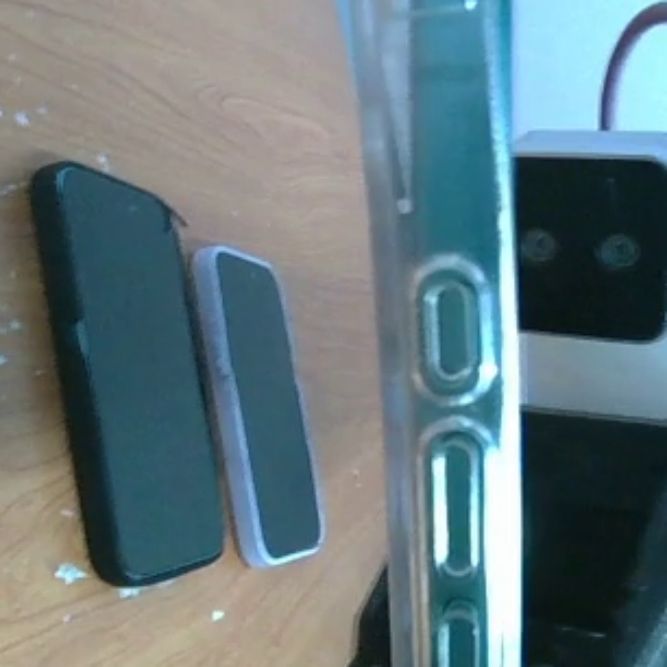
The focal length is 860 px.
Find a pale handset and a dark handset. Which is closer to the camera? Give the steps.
Pale handset: pixel (258, 408), depth ≈ 40.0 cm
Dark handset: pixel (129, 376), depth ≈ 30.7 cm
Compare the depths: 30.7 < 40.0
Closer to the camera: dark handset
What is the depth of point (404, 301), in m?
0.070
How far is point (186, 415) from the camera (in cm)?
33.8
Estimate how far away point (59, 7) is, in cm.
32.8
